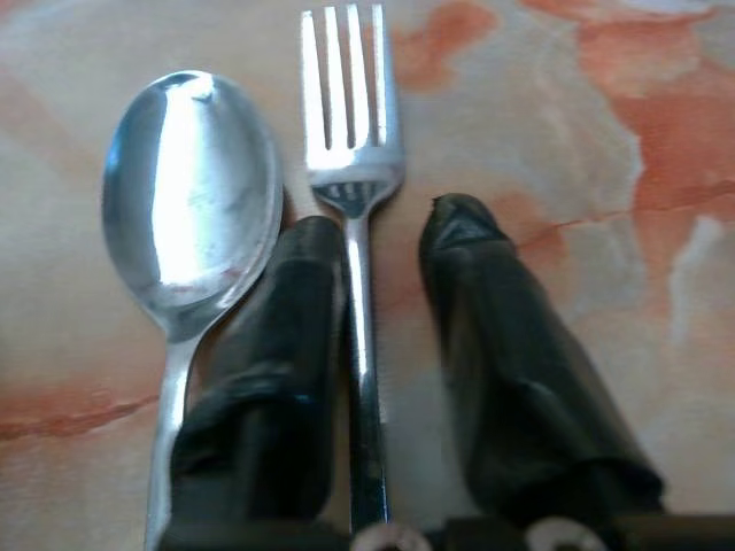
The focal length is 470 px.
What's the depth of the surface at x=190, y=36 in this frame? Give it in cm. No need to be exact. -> about 13 cm
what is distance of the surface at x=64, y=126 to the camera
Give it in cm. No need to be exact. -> about 13 cm
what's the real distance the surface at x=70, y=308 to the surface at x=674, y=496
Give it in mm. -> about 129 mm
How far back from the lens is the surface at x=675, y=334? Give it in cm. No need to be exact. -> about 10 cm
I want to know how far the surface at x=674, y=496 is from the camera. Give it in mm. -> about 86 mm
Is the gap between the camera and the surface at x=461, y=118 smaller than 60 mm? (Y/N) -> N
